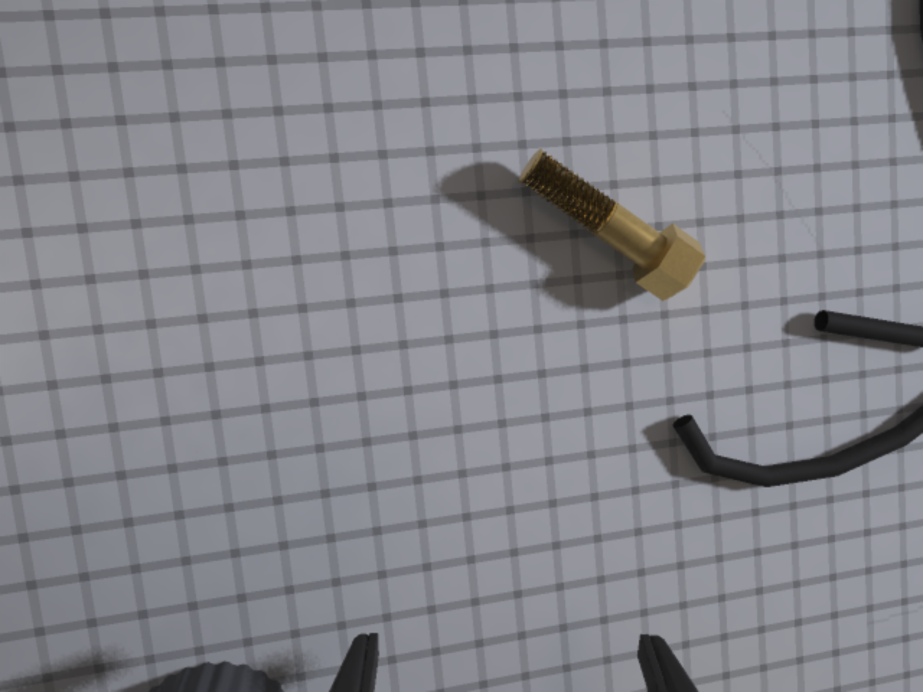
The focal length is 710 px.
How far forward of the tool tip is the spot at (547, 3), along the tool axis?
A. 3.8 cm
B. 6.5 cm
B
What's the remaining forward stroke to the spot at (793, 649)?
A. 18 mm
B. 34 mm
B
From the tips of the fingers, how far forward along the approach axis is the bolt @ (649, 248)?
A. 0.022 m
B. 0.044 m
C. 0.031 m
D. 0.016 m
B
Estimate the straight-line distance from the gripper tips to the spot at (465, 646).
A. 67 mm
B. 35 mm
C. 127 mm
B
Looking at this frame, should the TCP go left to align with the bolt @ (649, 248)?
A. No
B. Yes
A
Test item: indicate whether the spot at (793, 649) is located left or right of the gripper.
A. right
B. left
A
